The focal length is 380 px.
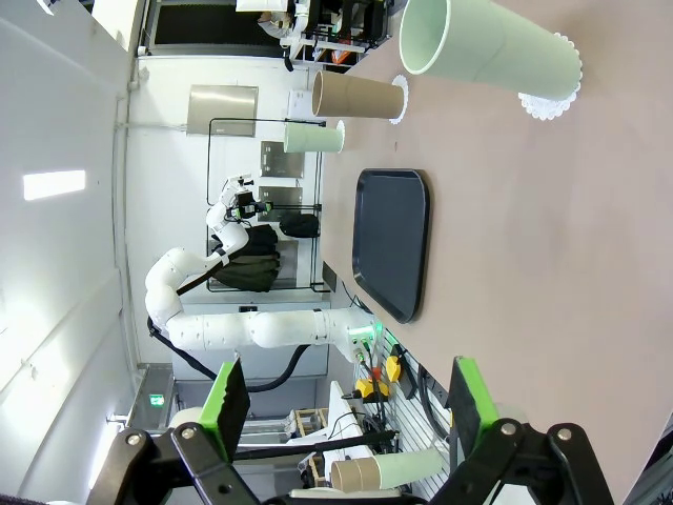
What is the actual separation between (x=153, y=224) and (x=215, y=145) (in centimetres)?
122.3

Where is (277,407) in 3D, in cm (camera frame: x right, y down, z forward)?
(-86.9, 206.9, 509.3)

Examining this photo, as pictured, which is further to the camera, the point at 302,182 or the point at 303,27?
the point at 302,182

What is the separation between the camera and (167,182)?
4.192 m

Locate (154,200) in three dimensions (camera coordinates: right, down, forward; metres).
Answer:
(-2.232, -0.750, 4.194)

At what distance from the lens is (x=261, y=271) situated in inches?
171.36

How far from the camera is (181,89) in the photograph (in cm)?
399.3

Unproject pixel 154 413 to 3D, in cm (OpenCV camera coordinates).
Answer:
(-229.9, 189.3, 409.7)

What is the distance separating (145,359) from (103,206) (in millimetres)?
2202

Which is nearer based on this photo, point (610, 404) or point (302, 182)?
point (610, 404)

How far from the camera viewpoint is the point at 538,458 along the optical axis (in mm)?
83

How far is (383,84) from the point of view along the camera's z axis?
65.4cm

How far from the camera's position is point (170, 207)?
426.2 cm

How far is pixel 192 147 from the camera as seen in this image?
4.176 metres

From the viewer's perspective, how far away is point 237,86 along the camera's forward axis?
4130 mm

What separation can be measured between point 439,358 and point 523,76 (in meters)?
0.413

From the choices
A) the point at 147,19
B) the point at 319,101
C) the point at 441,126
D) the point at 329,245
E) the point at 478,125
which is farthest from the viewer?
the point at 147,19

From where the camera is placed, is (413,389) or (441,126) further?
(413,389)

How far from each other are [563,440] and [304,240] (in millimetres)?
4817

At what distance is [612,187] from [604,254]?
58mm

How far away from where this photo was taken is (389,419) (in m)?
1.065

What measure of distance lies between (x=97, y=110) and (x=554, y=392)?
4.091 meters

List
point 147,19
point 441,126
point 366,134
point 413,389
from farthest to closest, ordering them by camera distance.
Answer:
point 147,19
point 413,389
point 366,134
point 441,126
